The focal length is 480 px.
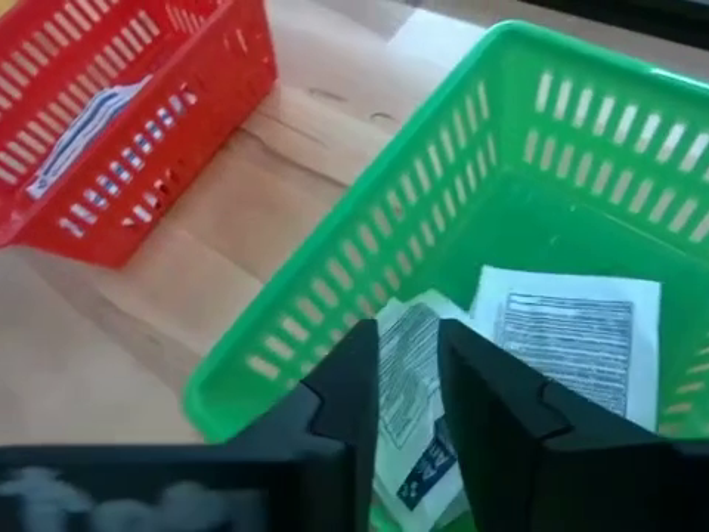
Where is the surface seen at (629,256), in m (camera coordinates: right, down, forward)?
(0.097, -0.003, 0.165)

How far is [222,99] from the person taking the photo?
0.714ft

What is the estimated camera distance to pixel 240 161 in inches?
9.08

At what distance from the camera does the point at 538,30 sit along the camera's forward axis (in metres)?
0.14

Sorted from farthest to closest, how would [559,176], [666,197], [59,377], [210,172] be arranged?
[210,172] > [59,377] > [559,176] > [666,197]

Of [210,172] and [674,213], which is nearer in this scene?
[674,213]

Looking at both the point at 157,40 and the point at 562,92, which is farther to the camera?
the point at 157,40

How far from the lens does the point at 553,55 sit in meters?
0.15

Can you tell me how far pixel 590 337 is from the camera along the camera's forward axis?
13.6 centimetres

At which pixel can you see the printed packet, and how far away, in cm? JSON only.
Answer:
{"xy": [570, 343], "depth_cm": 13.7}

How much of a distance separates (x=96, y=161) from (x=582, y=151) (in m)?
0.17

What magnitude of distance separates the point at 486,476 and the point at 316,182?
15.7 centimetres

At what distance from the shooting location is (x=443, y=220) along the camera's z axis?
0.575 ft

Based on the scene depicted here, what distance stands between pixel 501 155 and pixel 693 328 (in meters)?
0.09

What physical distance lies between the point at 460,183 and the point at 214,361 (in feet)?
0.34

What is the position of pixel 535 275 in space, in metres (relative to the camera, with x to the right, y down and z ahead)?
(0.057, 0.003, 0.149)

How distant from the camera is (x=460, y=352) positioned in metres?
0.09

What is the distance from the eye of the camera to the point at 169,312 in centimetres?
20.4
